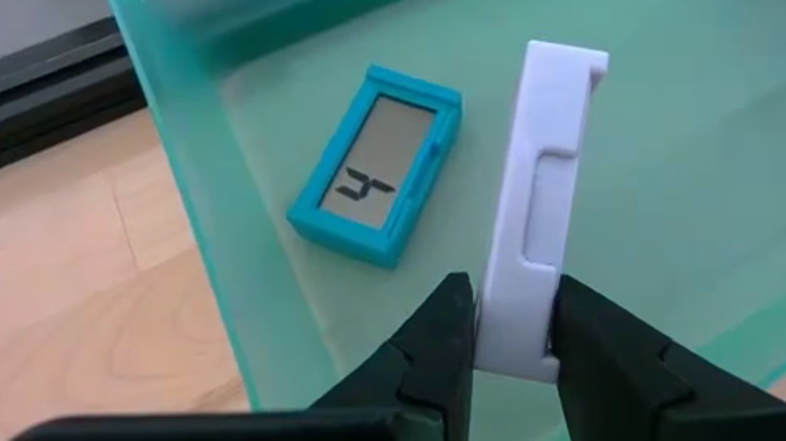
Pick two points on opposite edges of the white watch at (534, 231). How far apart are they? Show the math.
True size ~ 6.2 cm
Endpoints: (512, 375), (565, 44)
Size in pixels = sqrt((565 - 512)**2 + (375 - 44)**2) = 335 px
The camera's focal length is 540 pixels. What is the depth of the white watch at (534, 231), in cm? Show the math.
Distance from the camera = focal length * true size / size in pixels = 540 * 6.2 / 335 = 10.0 cm
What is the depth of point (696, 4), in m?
0.22
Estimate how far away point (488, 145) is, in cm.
19.1
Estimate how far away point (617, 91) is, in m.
0.20
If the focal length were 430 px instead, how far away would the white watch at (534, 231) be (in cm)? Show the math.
Distance from the camera = focal length * true size / size in pixels = 430 * 6.2 / 335 = 8.0 cm
